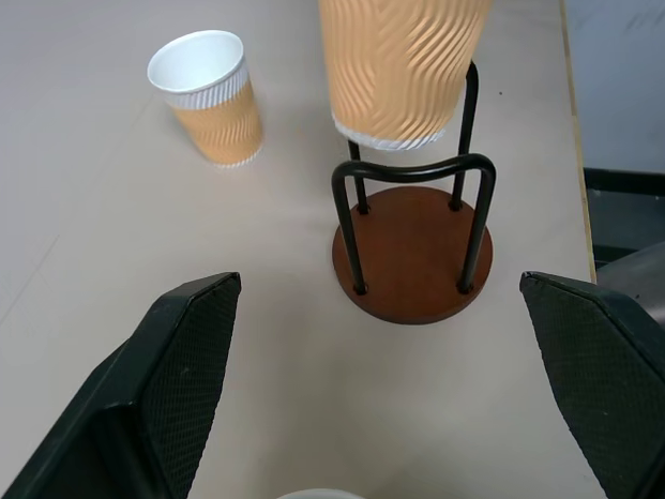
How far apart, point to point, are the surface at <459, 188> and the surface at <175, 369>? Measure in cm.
about 24.2 centimetres
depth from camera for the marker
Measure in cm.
marker not visible
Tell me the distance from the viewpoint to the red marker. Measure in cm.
not in view
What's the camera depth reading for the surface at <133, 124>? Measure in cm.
about 40.0 centimetres
